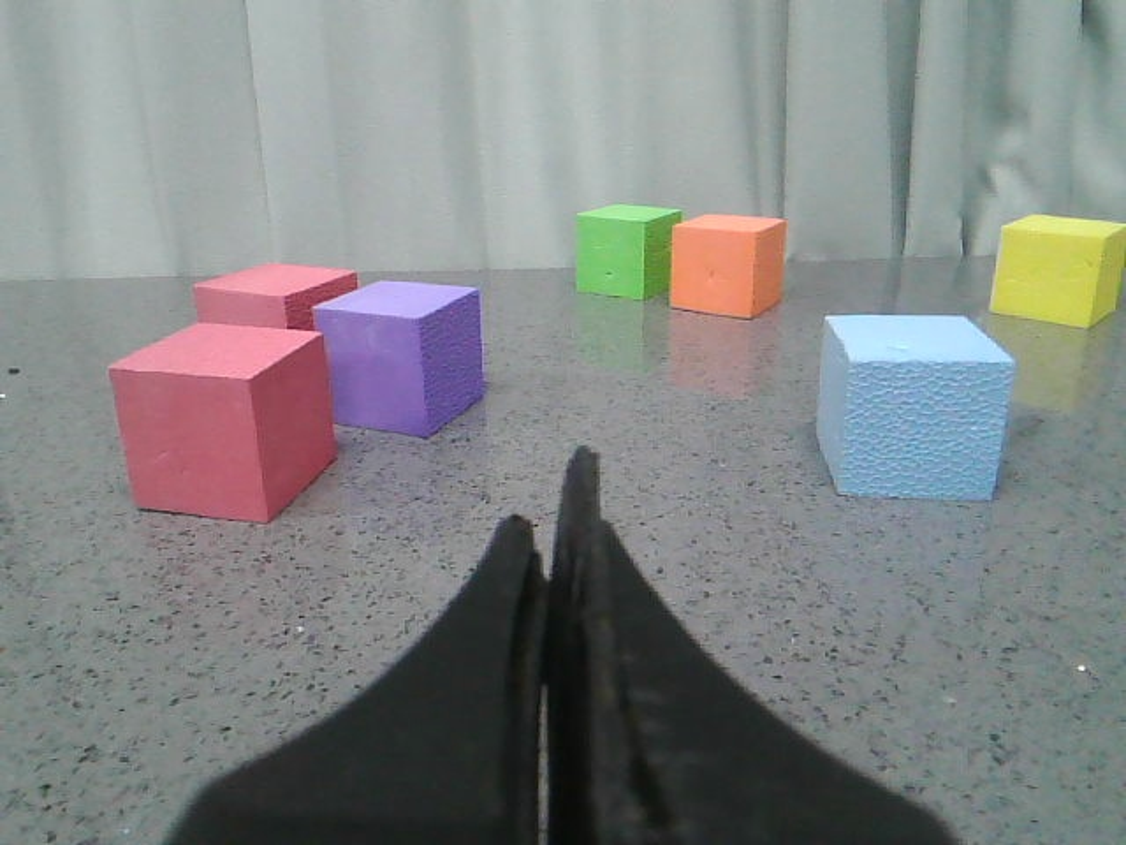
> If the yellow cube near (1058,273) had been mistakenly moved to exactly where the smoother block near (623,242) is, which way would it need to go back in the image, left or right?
Right
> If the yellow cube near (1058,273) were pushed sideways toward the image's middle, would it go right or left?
Left
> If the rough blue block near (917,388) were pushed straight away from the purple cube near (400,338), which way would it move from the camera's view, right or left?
Right
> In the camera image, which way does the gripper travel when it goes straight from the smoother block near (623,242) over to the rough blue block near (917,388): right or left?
Right
